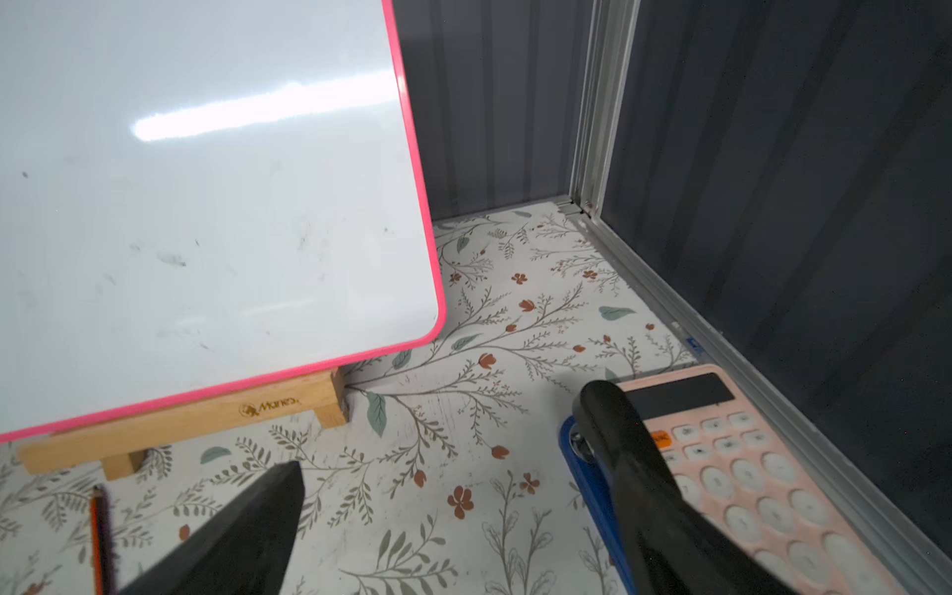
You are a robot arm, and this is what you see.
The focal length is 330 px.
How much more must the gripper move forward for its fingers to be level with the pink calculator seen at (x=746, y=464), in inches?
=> 2.8 in
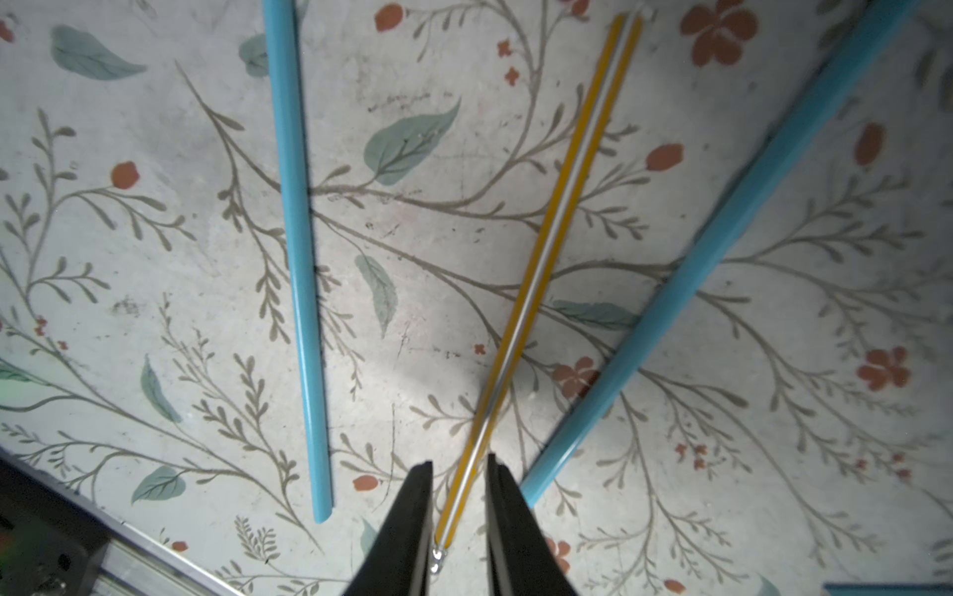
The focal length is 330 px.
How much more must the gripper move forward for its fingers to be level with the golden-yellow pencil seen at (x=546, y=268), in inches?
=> 1.3 in
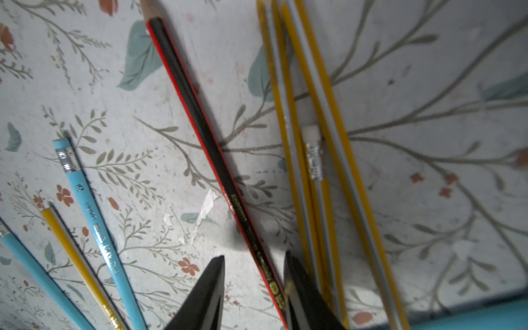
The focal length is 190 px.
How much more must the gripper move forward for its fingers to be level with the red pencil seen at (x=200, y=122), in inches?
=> 0.6 in
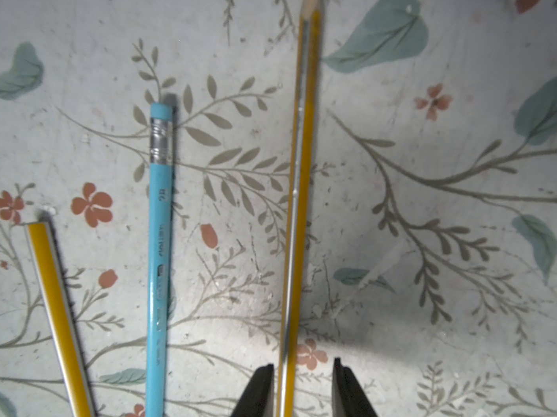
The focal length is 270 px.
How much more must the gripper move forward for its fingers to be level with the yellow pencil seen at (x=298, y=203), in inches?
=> 1.2 in
